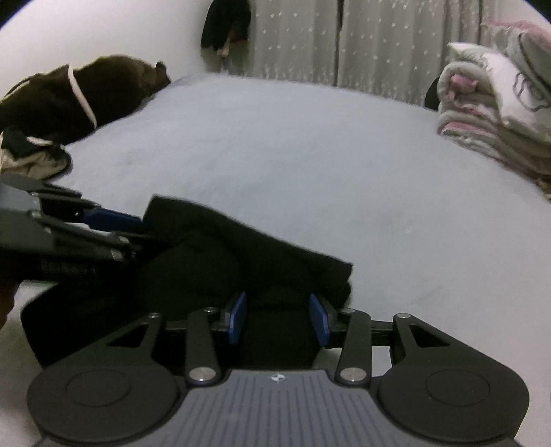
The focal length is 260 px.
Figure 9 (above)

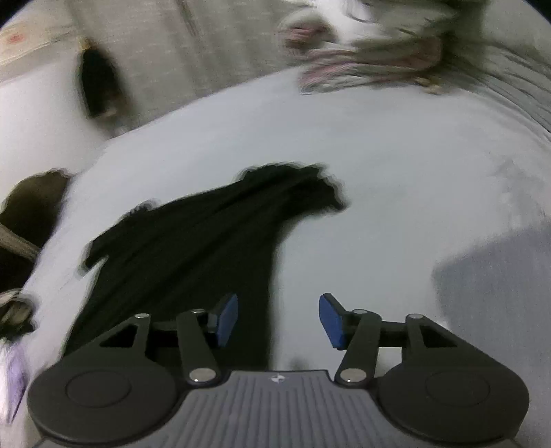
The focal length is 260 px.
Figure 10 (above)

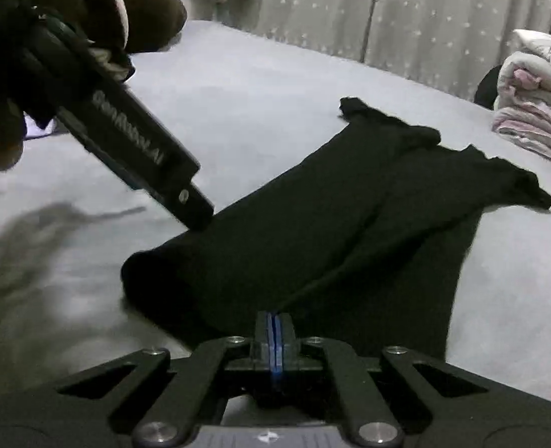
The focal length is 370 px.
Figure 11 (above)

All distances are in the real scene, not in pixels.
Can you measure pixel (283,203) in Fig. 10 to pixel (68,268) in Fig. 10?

Approximately 599 mm.

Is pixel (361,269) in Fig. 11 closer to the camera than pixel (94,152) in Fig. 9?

Yes.

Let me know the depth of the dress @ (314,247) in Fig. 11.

Approximately 254 mm.

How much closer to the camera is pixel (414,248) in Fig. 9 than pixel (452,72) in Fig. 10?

239 mm.

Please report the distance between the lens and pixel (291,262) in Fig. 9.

Approximately 152 mm.

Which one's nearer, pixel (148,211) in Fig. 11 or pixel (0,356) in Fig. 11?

Pixel (0,356) in Fig. 11.

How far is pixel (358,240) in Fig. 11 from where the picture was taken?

Approximately 278 mm.

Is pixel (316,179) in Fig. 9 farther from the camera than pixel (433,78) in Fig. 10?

No.

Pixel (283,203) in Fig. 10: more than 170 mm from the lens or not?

Yes.

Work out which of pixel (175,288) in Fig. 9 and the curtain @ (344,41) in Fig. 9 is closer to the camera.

Pixel (175,288) in Fig. 9.

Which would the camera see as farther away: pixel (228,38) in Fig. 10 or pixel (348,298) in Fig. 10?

Pixel (228,38) in Fig. 10.

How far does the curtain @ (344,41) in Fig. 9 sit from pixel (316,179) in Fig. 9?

Approximately 2136 mm.

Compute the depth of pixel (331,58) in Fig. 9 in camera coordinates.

Approximately 1808 mm.

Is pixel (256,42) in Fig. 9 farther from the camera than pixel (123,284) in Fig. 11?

Yes.

